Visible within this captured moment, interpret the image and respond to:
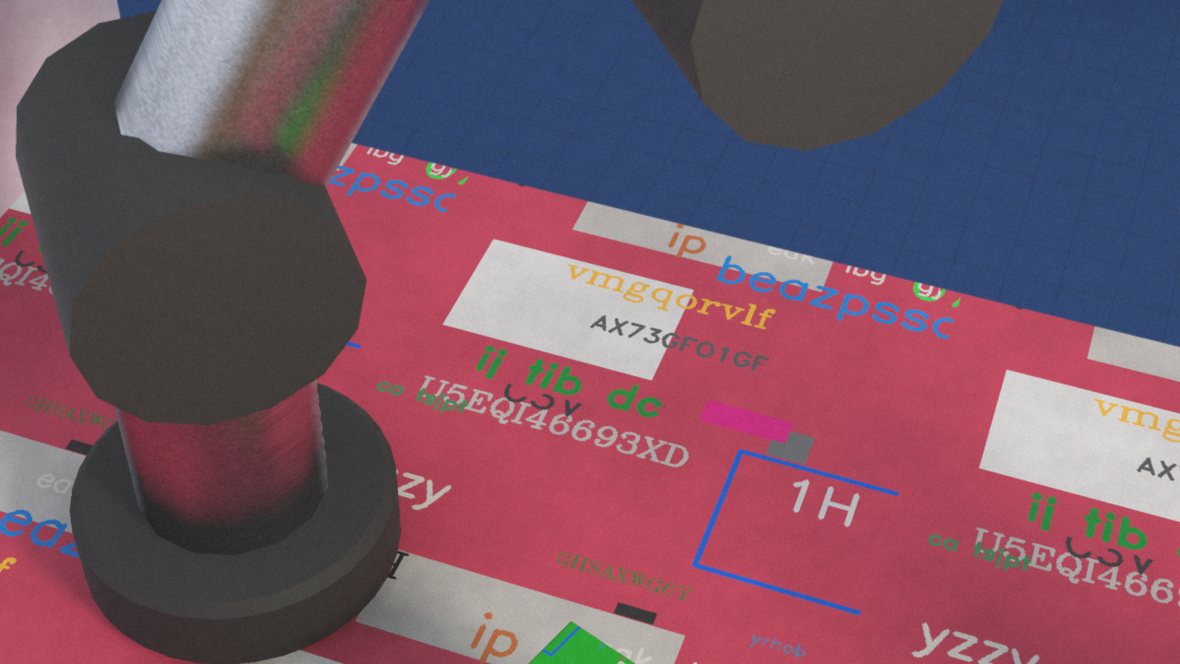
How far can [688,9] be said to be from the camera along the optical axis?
1.497 feet

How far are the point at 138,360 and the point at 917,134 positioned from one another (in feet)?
4.639

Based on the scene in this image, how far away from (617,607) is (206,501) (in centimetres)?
15.7

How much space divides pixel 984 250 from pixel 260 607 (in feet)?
4.013

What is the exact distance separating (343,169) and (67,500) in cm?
22.0

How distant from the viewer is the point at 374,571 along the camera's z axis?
681 mm

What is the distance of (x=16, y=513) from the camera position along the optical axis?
28.35 inches

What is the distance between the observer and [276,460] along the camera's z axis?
641mm

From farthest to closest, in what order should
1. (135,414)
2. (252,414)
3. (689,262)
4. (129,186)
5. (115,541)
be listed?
(689,262) → (115,541) → (252,414) → (135,414) → (129,186)

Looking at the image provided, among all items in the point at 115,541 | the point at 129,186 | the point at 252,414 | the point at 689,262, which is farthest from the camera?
the point at 689,262

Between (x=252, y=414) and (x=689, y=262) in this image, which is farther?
(x=689, y=262)

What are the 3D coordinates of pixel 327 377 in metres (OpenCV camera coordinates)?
(-0.109, 0.019, 0.774)

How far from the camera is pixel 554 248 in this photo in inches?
32.78

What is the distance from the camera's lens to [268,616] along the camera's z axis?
2.140ft

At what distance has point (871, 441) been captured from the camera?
0.753 meters

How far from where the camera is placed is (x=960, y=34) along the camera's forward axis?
489 mm

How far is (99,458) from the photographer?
0.694 metres

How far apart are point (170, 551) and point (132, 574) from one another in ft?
0.051

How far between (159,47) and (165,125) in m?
0.023

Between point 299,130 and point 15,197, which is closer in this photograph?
point 299,130

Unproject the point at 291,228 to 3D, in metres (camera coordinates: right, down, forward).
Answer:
(-0.088, -0.031, 0.551)

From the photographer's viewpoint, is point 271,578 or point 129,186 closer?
point 129,186

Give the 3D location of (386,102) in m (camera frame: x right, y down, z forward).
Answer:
(-0.208, -0.234, 1.905)
